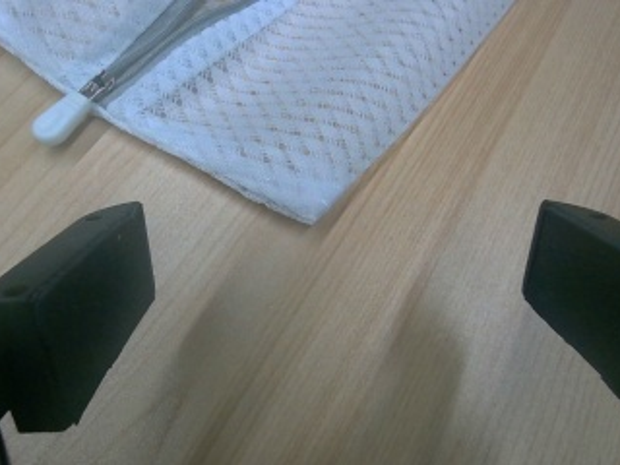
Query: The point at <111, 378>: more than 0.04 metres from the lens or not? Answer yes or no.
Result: yes
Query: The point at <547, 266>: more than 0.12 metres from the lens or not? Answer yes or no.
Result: no
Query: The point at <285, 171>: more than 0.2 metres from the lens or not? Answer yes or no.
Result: no
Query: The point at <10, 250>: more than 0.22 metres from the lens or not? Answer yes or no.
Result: no
